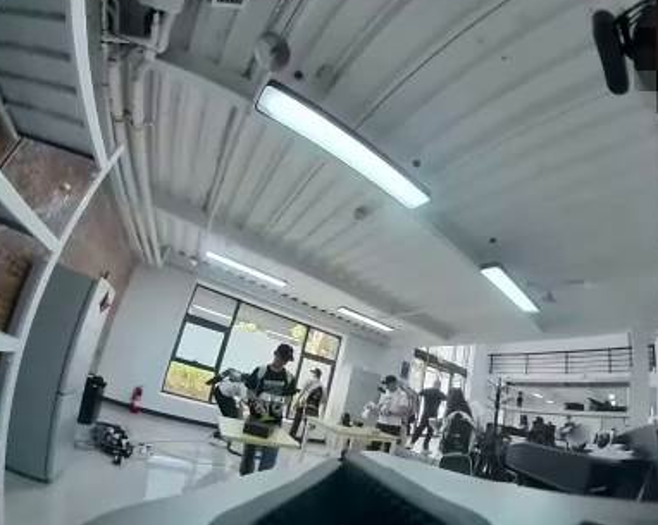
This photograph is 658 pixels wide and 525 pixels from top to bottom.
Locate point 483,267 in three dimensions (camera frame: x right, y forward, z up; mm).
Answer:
(1444, 2250, 3)

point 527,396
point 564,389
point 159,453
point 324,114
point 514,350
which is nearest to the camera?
point 324,114

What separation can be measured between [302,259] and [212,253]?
1.219 m

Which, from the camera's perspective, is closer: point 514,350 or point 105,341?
point 105,341

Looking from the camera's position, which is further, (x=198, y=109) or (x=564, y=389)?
(x=564, y=389)

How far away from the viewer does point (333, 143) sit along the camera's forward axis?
1529 mm

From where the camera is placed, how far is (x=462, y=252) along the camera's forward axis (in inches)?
93.87

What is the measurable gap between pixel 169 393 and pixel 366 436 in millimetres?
3660

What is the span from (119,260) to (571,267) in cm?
579.0

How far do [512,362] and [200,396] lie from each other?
6.085m

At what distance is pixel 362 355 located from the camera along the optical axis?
5.261 m

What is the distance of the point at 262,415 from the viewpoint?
85.76 inches

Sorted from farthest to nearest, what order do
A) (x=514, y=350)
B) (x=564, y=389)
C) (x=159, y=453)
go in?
(x=514, y=350)
(x=564, y=389)
(x=159, y=453)

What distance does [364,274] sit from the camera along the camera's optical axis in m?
3.784

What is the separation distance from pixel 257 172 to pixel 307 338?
3.622 m

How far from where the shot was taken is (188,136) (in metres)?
2.203

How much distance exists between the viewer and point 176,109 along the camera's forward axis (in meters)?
1.934

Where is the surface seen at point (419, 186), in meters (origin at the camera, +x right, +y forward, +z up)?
(0.581, 1.677, 0.512)

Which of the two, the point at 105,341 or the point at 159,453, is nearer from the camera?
the point at 159,453

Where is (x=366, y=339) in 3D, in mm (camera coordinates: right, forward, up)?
(803, 5378, -1655)

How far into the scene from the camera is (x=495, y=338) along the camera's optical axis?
4.008 m

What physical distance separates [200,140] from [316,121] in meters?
1.387

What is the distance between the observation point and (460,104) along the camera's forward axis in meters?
1.465
